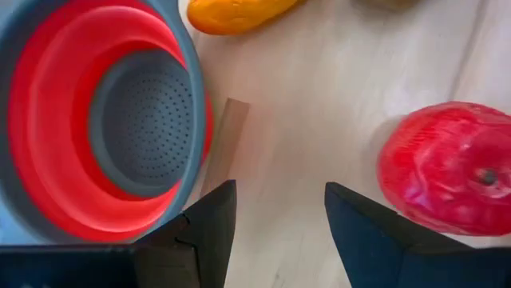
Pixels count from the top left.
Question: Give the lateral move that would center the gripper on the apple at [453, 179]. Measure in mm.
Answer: right 86

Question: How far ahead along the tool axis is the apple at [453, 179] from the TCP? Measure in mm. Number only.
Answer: 16

